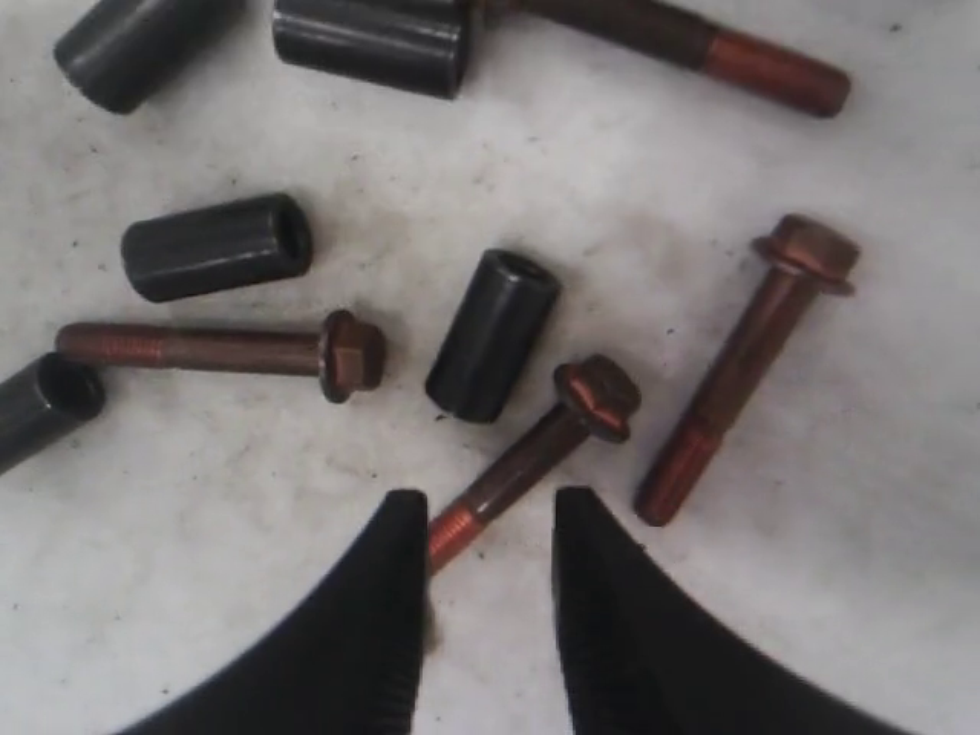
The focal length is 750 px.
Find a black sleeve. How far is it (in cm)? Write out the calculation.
Location: (495, 333)
Edges: (456, 416), (529, 258)
Span in the image = √((529 − 456)² + (416 − 258)²) = 174 px
True span ≈ 3.7 cm
Depth = focal length × true span ÷ span in the image = 750 × 3.7 ÷ 174 = 15.9 cm
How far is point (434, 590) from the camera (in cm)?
18.8
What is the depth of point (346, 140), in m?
0.157
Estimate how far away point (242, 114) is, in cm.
15.8
